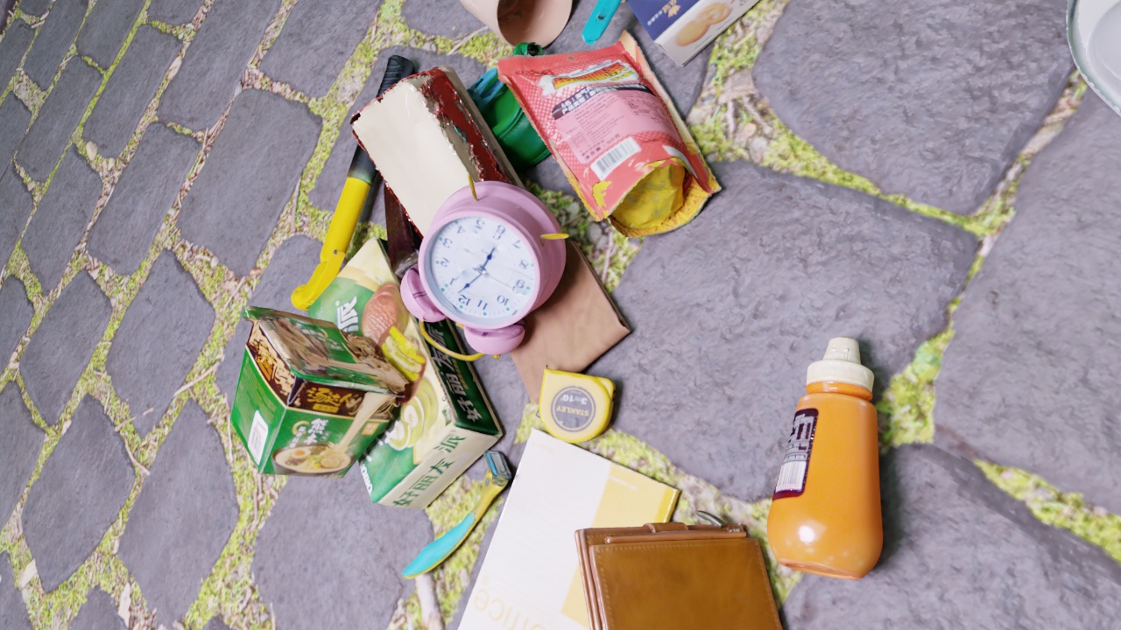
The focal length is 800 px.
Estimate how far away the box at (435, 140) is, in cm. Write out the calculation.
Edge pixels: (353, 117), (520, 184)
Real size parallel to the image plane ≈ 15.6 cm
Size in pixels = √((520 − 353)² + (184 − 117)²) = 180 px
Distance = focal length × real size ÷ size in pixels = 800 × 15.6 ÷ 180 = 69.3 cm
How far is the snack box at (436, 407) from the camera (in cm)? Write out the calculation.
Edge pixels: (339, 275), (445, 490)
Real size parallel to the image plane ≈ 22.3 cm
Size in pixels = √((445 − 339)² + (490 − 275)²) = 240 px
Distance = focal length × real size ÷ size in pixels = 800 × 22.3 ÷ 240 = 74.3 cm
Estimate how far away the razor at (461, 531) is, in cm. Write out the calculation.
Edge pixels: (500, 452), (410, 578)
Real size parallel to the image plane ≈ 13.0 cm
Size in pixels = √((500 − 410)² + (578 − 452)²) = 155 px
Distance = focal length × real size ÷ size in pixels = 800 × 13.0 ÷ 155 = 67.1 cm
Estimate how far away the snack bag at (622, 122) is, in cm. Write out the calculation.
Edge pixels: (552, 54), (670, 231)
Real size parallel to the image plane ≈ 17.7 cm
Size in pixels = √((670 − 552)² + (231 − 54)²) = 213 px
Distance = focal length × real size ÷ size in pixels = 800 × 17.7 ÷ 213 = 66.5 cm
